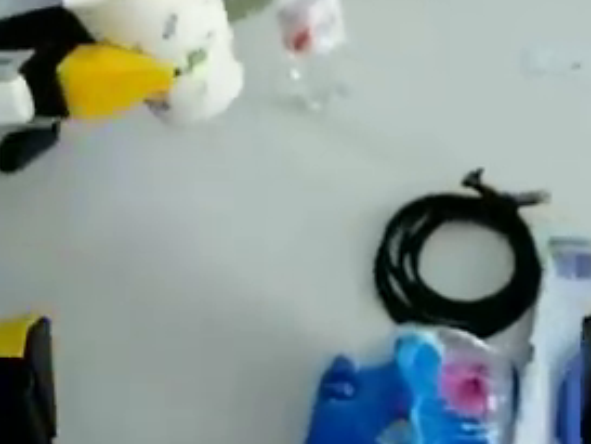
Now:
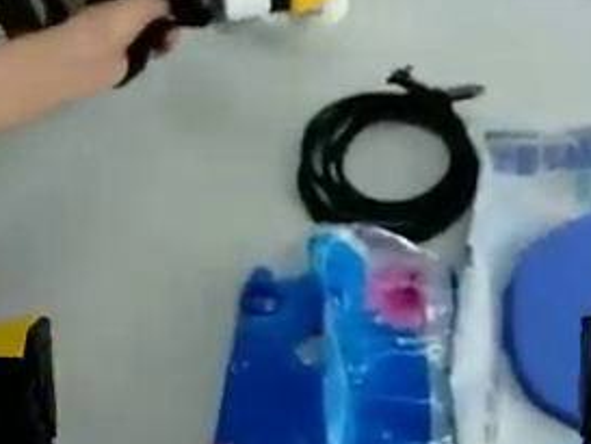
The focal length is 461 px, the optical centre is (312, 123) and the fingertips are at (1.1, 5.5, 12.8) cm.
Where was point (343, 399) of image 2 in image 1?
out of view
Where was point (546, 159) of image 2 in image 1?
out of view
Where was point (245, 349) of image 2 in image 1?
[323, 429]
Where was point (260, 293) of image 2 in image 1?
[340, 379]
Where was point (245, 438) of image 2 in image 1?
out of view
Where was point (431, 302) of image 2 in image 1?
[493, 392]
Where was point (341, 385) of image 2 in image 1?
out of view
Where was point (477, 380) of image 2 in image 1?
out of view
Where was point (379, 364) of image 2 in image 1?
out of view
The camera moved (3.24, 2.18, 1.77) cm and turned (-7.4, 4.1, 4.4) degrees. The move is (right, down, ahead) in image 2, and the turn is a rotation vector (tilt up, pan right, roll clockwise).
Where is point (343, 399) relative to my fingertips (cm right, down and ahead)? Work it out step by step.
In image 1: out of view, so can't triangulate
Depth by eye: about 14.3 cm
Right of the camera: about 1.1 cm
Down from the camera: about 9.9 cm
From the fingertips = (right, down, depth) - fingertips = (1.1, 9.9, 14.3) - (1.1, 5.5, 12.8) = (0.0, 4.4, 1.5) cm
Is that point where the fingertips would close? no
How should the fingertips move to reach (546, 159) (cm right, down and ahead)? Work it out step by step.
In image 1: out of view, so can't triangulate
Depth by eye: about 22.4 cm
Right of the camera: about 12.6 cm
Down from the camera: about 1.9 cm
From the fingertips = (right, down, depth) - fingertips = (12.6, 1.9, 22.4) - (1.1, 5.5, 12.8) = (11.5, -3.6, 9.6) cm
Is that point where the fingertips would close? no
